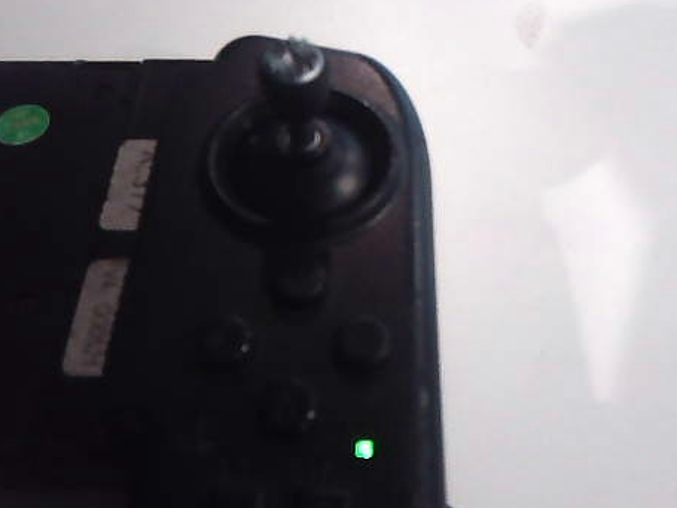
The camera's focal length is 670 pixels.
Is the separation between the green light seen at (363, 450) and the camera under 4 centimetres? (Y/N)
N
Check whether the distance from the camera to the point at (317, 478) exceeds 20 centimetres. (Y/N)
N
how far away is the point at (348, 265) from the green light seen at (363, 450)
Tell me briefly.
It's about 2.6 centimetres.
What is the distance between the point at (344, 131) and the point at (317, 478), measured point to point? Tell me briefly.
Around 5.2 centimetres.
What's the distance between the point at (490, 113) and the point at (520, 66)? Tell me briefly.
1.8 centimetres or so.
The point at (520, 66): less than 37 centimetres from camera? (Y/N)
Y
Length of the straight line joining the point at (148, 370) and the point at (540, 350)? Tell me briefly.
About 7.6 centimetres apart.
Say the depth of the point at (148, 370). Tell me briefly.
8.9 centimetres or so.
